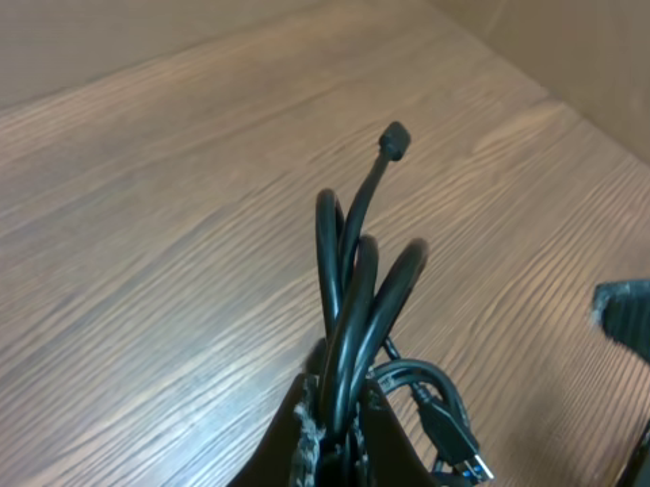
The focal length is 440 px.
depth at the point at (596, 229): 0.60 metres.
the point at (144, 85) depth value: 0.59 metres.
dist the point at (596, 229) to the point at (144, 85): 0.65 metres.
the point at (71, 374) depth estimate: 0.39 metres.
the point at (280, 76) distance from lens: 0.65 metres.
the point at (41, 319) camera range: 0.41 metres.
